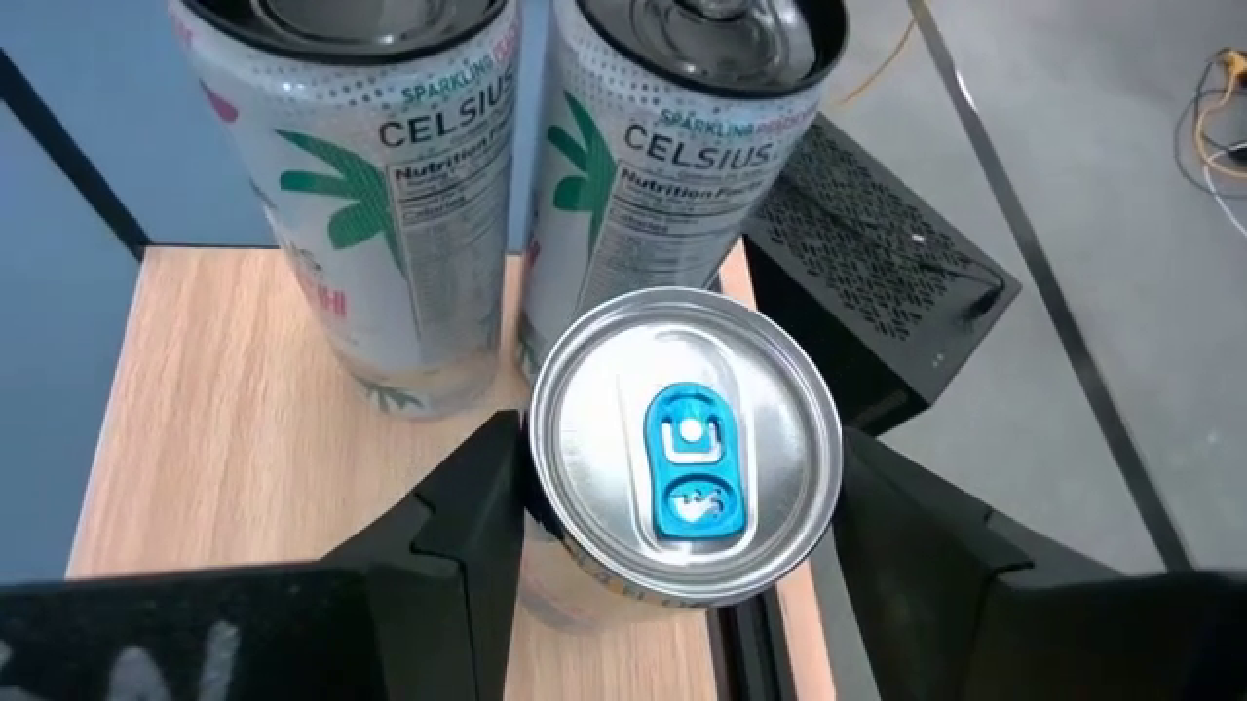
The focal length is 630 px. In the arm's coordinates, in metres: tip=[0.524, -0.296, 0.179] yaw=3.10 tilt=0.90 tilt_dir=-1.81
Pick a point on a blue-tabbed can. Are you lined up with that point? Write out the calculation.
Blue-tabbed can: at (686, 462)
Going straight down, the gripper lands at: (690, 460)
Error right in the picture ≈ -0.003 m
Error up in the picture ≈ -0.003 m
Picture right, in the arm's axes = (cos(yaw), sin(yaw)) = (cos(3.10), sin(3.10)) = (-0.999, 0.042)
Picture up, in the arm's axes = (-sin(yaw), cos(yaw)) = (-0.042, -0.999)
Move = error right × picture right + error up × picture up = -0.003 × (-0.999, 0.042) + (-0.003) × (-0.042, -0.999) = (0.003, 0.003) m
Goal = tip + move = (0.524, -0.296) + (0.003, 0.003) = (0.527, -0.293) m
Length of the move = √(0.003² + 0.003²) = 0.004 m
Lined up (within 0.02 m)? 0.004 < 0.02, so yes
